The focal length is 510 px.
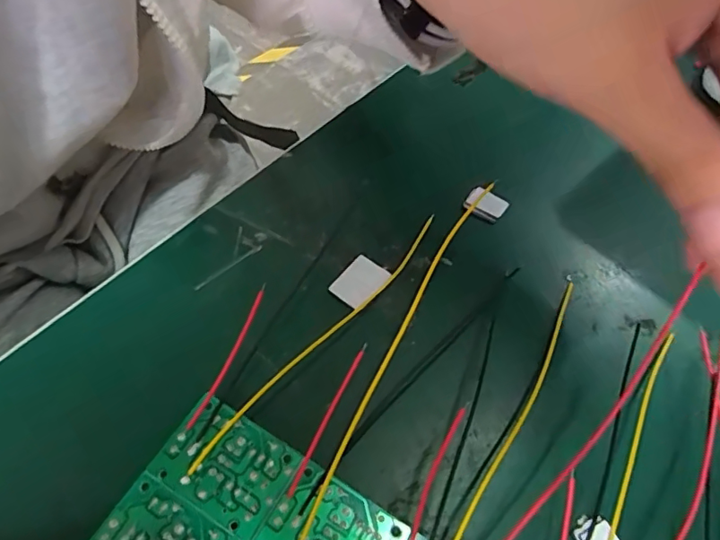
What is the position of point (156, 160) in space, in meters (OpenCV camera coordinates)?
(-0.126, -0.068, 0.318)

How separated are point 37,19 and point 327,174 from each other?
0.122 m

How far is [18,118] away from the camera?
214 millimetres

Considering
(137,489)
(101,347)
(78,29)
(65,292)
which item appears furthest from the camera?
(65,292)

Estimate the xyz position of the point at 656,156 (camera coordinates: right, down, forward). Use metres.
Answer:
(0.074, -0.028, 0.126)

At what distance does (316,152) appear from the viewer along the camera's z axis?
224 millimetres

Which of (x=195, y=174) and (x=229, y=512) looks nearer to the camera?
(x=229, y=512)

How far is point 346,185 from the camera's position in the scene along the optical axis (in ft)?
0.715

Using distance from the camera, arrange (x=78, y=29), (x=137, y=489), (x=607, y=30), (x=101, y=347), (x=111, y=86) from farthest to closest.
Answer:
(x=111, y=86) → (x=78, y=29) → (x=101, y=347) → (x=137, y=489) → (x=607, y=30)

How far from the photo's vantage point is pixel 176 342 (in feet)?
0.561

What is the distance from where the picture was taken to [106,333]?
174 millimetres

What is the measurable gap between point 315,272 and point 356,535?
0.091 meters

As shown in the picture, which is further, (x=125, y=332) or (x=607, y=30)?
(x=125, y=332)

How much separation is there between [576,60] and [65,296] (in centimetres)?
29.5

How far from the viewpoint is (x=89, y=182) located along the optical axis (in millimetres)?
306

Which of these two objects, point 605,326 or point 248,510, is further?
point 605,326

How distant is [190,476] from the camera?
0.140m

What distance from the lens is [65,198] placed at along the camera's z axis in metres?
0.307

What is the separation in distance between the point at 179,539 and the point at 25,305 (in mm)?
208

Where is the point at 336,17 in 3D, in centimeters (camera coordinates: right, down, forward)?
(-0.9, -9.7, 19.6)

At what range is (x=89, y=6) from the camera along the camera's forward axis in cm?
19.5

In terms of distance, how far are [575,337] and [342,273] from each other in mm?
88
